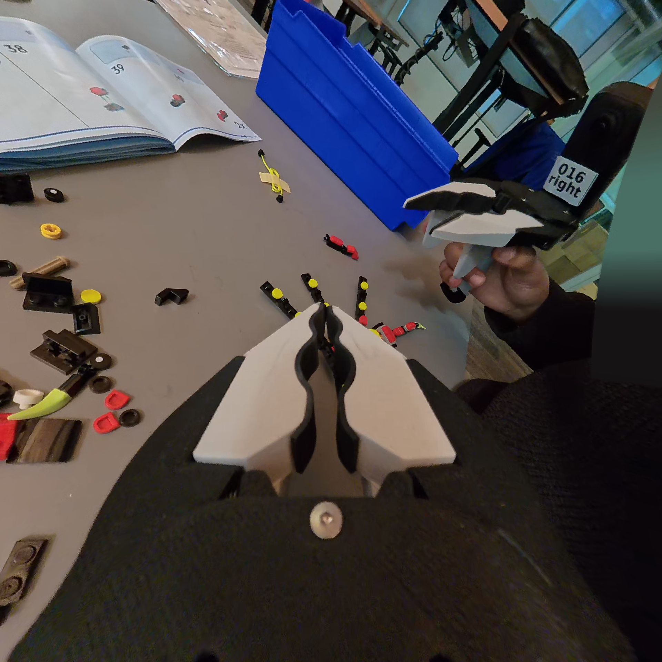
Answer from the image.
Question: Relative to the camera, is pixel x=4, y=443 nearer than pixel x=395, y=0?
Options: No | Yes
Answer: Yes

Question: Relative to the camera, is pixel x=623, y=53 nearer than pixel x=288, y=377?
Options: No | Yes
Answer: No

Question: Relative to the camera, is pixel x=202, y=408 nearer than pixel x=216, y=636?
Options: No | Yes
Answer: No

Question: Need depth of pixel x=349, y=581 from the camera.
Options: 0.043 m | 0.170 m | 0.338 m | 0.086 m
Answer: 0.043 m

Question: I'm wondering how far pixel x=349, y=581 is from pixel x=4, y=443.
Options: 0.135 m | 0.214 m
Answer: 0.135 m

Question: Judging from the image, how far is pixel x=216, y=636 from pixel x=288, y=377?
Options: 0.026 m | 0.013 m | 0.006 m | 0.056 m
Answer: 0.056 m

